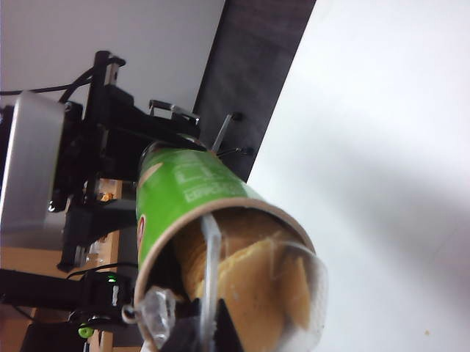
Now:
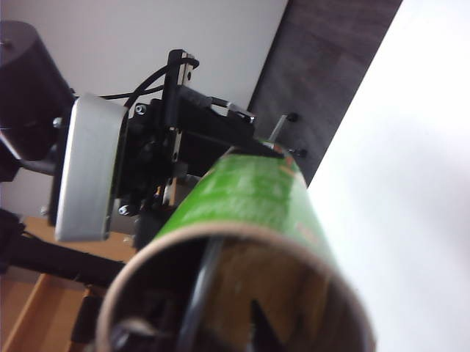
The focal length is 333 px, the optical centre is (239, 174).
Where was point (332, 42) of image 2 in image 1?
[269, 41]
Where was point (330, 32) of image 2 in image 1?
[267, 32]
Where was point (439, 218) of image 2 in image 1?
[360, 199]
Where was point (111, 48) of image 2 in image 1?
[40, 52]
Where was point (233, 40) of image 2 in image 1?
[172, 41]
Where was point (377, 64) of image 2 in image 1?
[300, 56]
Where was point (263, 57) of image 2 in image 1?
[204, 58]
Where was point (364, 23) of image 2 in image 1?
[298, 22]
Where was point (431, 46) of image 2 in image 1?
[345, 36]
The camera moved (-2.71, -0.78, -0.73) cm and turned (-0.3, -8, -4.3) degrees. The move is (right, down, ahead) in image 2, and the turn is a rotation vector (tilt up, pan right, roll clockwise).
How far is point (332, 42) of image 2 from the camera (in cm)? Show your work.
Match in image 1: (269, 41)
Lens distortion: small
Without the rotation = (269, 41) rotated by (0.3, 8, 4.3) degrees = (327, 40)
Parallax in x = 327 - 332 = -5 px, too small to triangulate
Depth by eye: about 209.5 cm
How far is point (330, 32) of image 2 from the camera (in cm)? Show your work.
Match in image 1: (267, 32)
Lens distortion: small
Without the rotation = (267, 32) rotated by (0.3, 8, 4.3) degrees = (326, 31)
Parallax in x = 326 - 330 = -4 px, too small to triangulate
Depth by eye: about 213.4 cm
